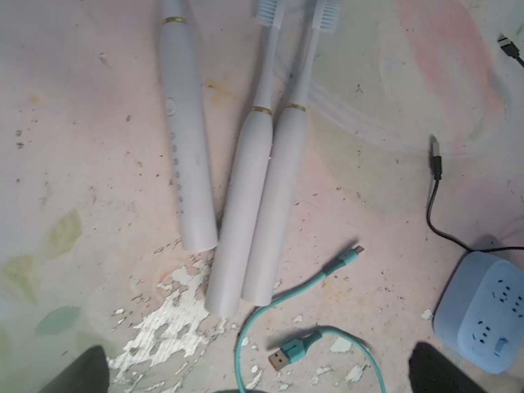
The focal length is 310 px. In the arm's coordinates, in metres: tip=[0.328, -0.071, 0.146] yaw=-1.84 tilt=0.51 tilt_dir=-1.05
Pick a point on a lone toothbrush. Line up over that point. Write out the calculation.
Lone toothbrush: pixel (189, 146)
Where the gripper would land: (194, 238)
Error right in the image ~ -0.003 m
Error up in the image ~ 0.054 m
Image right, in the arm's axes = (cos(yaw), sin(yaw)) = (cos(-1.84), sin(-1.84)) = (-0.266, -0.964)
Image up, in the arm's axes = (-sin(yaw), cos(yaw)) = (0.964, -0.266)
Move = error right * image right + error up * image up = -0.003 * (-0.266, -0.964) + 0.054 * (0.964, -0.266) = (0.053, -0.011) m
New position = tip + move = (0.328, -0.071) + (0.053, -0.011) = (0.381, -0.082) m
Length of the move = sqrt(0.053**2 + (-0.011)**2) = 0.054 m
Lined up to begin with (within 0.02 m)? 0.054 >= 0.02, so no
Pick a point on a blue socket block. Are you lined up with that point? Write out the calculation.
Blue socket block: pixel (488, 310)
Where the gripper would land: (194, 238)
Error right in the image ~ 0.273 m
Error up in the image ~ -0.094 m
Image right, in the arm's axes = (cos(yaw), sin(yaw)) = (cos(-1.84), sin(-1.84)) = (-0.266, -0.964)
Image up, in the arm's axes = (-sin(yaw), cos(yaw)) = (0.964, -0.266)
Move = error right * image right + error up * image up = 0.273 * (-0.266, -0.964) + (-0.094) * (0.964, -0.266) = (-0.163, -0.238) m
New position = tip + move = (0.328, -0.071) + (-0.163, -0.238) = (0.165, -0.309) m
Length of the move = sqrt((-0.163)**2 + (-0.238)**2) = 0.288 m
Lined up (within 0.02 m)? 0.288 >= 0.02, so no
